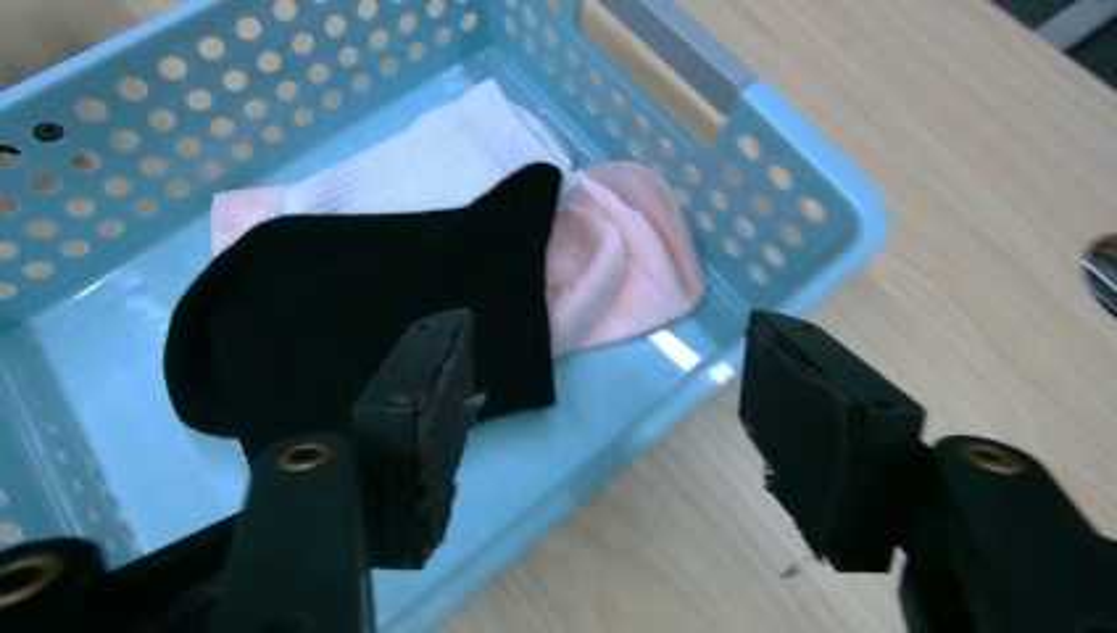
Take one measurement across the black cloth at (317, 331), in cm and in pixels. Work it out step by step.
Actual size ~ 14.0 cm
Endpoints: (165, 363), (544, 284)
Size in the image = sqrt((544 - 165)**2 + (363 - 284)**2) = 387 px
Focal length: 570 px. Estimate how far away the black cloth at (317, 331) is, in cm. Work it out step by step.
Distance = focal length * actual size / size in the image = 570 * 14.0 / 387 = 20.6 cm
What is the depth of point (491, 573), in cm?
13.5
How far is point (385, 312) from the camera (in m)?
0.210
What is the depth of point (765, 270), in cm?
22.2
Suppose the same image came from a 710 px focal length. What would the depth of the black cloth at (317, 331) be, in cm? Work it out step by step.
Distance = focal length * actual size / size in the image = 710 * 14.0 / 387 = 25.7 cm
